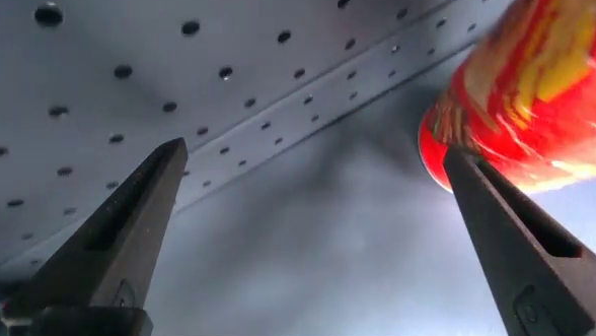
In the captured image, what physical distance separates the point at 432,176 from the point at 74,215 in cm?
18.3

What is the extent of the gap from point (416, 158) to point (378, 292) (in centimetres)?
7.5

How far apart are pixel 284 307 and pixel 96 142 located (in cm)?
12.4

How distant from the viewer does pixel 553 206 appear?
0.562ft

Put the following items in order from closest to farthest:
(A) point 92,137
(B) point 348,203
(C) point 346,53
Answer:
(A) point 92,137 < (C) point 346,53 < (B) point 348,203

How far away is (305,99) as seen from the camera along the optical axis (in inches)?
6.41

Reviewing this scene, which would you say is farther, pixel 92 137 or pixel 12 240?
pixel 12 240

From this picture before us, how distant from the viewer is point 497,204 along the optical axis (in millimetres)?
95

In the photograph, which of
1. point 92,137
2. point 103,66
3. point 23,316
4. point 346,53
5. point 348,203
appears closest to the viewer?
point 23,316

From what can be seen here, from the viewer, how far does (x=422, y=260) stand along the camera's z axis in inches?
6.85

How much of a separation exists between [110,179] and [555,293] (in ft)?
0.520

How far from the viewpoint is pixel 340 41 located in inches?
5.39

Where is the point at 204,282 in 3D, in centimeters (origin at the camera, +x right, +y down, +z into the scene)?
(-5.4, 6.7, 19.1)

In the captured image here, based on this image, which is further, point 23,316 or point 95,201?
point 95,201

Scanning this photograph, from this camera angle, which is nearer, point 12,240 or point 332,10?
point 332,10

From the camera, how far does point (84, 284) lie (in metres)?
0.067

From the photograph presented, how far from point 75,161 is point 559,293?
0.507ft

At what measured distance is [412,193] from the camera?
18.4 cm

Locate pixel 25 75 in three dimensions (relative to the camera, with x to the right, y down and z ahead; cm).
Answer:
(-7.3, -2.5, 8.6)

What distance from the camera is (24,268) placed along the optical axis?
0.177 meters

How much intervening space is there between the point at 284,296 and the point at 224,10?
145 mm

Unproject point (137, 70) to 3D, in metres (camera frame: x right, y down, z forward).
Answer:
(-0.050, -0.031, 0.102)

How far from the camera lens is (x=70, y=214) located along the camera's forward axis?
152mm
